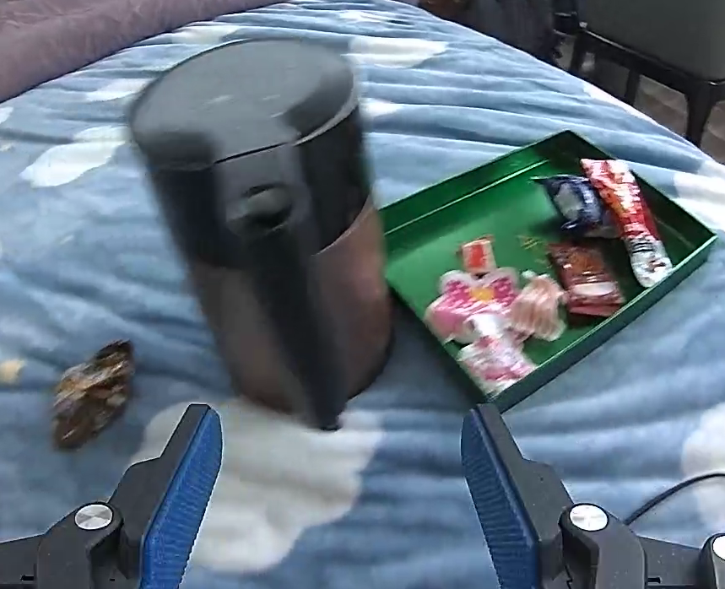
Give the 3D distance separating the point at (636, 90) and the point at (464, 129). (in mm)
Close to 1264 mm.
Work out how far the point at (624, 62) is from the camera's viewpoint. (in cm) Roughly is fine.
The depth is 105 cm.
